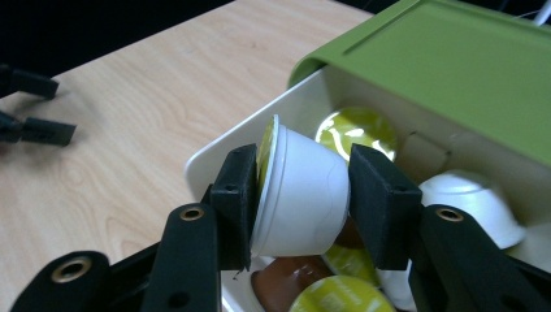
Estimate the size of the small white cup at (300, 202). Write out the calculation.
Real span ≈ 3.9 cm
Opposite edges: (296, 255), (307, 138)
Span in pixels = √((307 - 296)² + (255 - 138)²) = 118 px
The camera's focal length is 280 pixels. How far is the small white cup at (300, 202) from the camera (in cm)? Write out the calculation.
Distance from the camera = focal length · real span / span in pixels = 280 · 3.9 / 118 = 9.3 cm
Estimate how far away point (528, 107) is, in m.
0.129
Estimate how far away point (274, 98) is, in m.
0.332
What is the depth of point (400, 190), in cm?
7.3
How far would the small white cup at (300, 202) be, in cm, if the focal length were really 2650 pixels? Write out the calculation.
Distance from the camera = focal length · real span / span in pixels = 2650 · 3.9 / 118 = 87.6 cm
